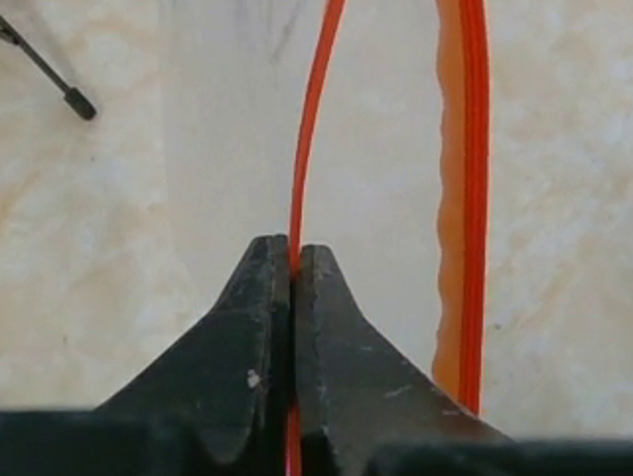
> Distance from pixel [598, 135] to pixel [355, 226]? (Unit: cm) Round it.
17 cm.
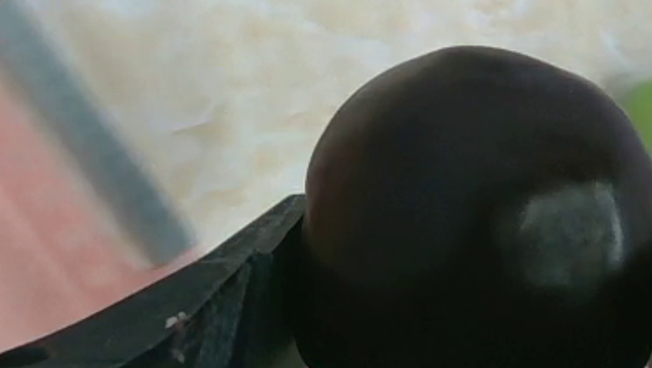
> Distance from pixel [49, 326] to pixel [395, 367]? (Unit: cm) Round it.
20 cm.
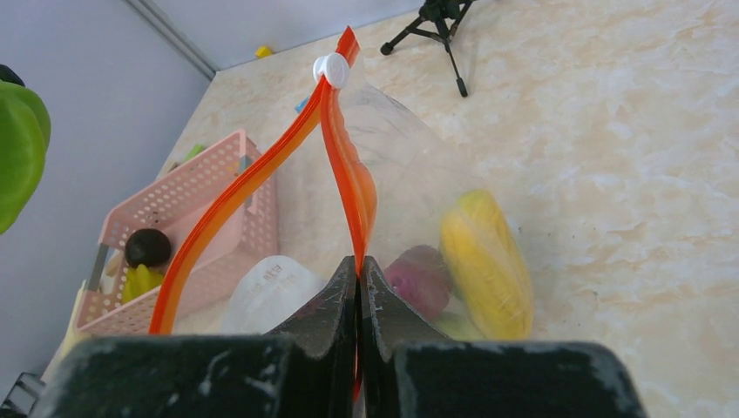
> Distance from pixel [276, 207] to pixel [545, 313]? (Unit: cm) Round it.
37 cm.
